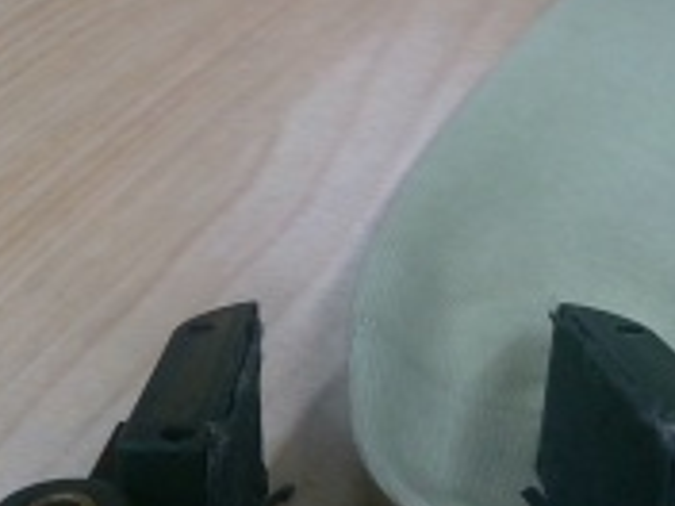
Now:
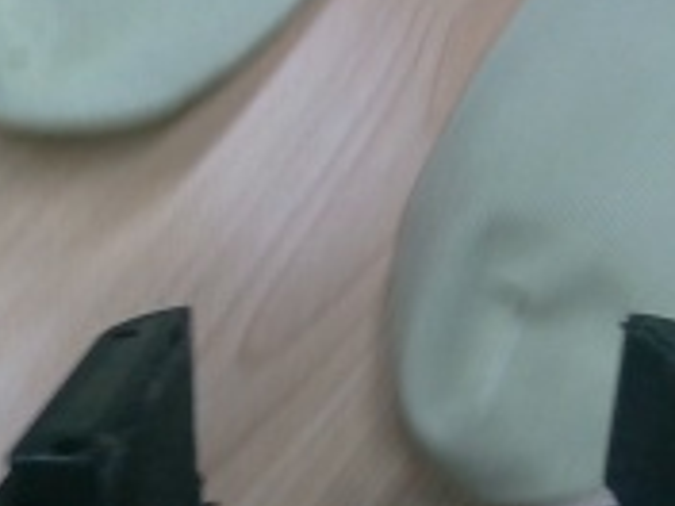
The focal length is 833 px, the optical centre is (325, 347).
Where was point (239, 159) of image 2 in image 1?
out of view
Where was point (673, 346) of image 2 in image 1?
on the gripper
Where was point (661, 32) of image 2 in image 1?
out of view
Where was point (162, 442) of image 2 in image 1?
on the gripper
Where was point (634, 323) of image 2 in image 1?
on the gripper
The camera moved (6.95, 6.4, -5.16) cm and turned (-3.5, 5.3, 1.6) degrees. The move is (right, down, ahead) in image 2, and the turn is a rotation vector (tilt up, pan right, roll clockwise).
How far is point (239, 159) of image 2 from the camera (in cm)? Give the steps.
Match in image 1: out of view, so can't triangulate
Depth by eye ≈ 15.7 cm
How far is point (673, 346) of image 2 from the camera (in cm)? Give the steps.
Match in image 1: it moves with the camera, so can't triangulate
Depth by eye ≈ 9.1 cm
